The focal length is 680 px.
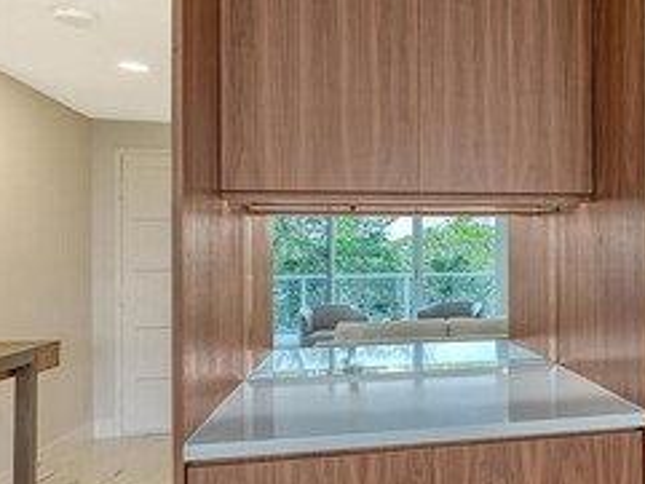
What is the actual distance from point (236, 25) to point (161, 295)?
3616 mm

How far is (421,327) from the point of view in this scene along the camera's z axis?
2398 millimetres

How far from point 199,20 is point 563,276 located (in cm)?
117

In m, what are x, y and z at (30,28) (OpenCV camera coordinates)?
(-1.12, -0.87, 3.23)

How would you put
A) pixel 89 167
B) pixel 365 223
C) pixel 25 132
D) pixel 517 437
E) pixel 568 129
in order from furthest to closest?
pixel 89 167 → pixel 25 132 → pixel 365 223 → pixel 568 129 → pixel 517 437

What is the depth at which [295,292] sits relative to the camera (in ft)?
7.85

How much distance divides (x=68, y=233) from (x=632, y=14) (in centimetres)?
401

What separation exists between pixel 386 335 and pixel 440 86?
1.05 metres

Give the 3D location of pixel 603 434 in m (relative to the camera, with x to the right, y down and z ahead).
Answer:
(0.59, 0.41, 1.31)

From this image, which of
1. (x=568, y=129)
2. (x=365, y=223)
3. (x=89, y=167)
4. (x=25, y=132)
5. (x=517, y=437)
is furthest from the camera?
(x=89, y=167)

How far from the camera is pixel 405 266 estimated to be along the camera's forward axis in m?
2.34

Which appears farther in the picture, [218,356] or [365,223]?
[365,223]

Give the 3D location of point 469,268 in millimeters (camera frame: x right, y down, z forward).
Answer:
(523, 94, 2304)

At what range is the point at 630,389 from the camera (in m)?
1.40

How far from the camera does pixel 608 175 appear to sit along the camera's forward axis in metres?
1.56

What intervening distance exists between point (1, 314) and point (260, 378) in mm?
2424

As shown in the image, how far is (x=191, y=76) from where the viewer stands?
143 centimetres

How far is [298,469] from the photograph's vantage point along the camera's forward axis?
1312 mm

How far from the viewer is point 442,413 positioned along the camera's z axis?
1.41 meters

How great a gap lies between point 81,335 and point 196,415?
3712 mm

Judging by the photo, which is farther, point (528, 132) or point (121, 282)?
point (121, 282)

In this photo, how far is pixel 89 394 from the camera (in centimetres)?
504

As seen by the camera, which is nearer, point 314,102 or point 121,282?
point 314,102
